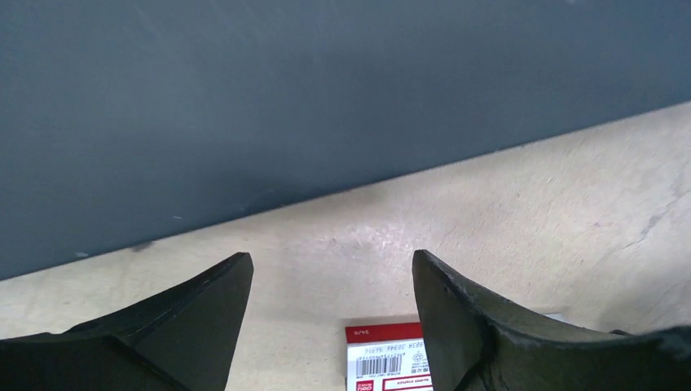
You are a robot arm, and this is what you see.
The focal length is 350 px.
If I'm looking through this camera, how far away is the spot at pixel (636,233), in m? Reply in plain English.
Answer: The spot at pixel (636,233) is at a depth of 0.206 m.
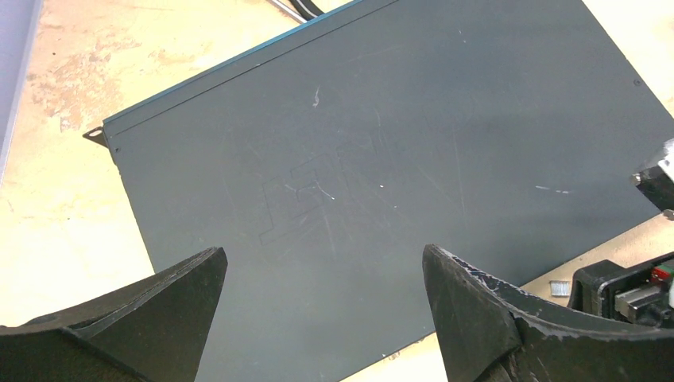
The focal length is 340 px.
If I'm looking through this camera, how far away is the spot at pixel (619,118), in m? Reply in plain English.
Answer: The spot at pixel (619,118) is at a depth of 0.282 m.
